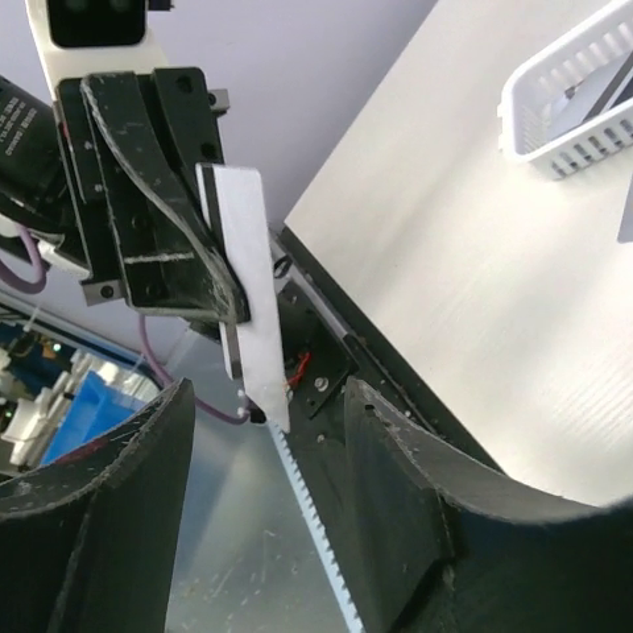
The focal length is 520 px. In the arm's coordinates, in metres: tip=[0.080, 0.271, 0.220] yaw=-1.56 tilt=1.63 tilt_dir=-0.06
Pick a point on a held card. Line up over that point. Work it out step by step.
Held card: at (251, 284)
Where the gripper would land: (619, 565)
Gap right in the image ~ 0.002 m
Gap up in the image ~ 0.037 m
Image right, in the arm's axes = (cos(yaw), sin(yaw)) = (cos(-1.56), sin(-1.56)) = (0.011, -1.000)
Image up, in the arm's axes = (-sin(yaw), cos(yaw)) = (1.000, 0.011)
Move = gap right * image right + gap up * image up = 0.002 * (0.011, -1.000) + 0.037 * (1.000, 0.011) = (0.037, -0.002) m
Target = tip + move = (0.080, 0.271) + (0.037, -0.002) = (0.117, 0.269) m
Length of the move = sqrt(0.037**2 + (-0.002)**2) = 0.037 m
Lined up before moving (within 0.02 m)? 0.037 >= 0.02, so no
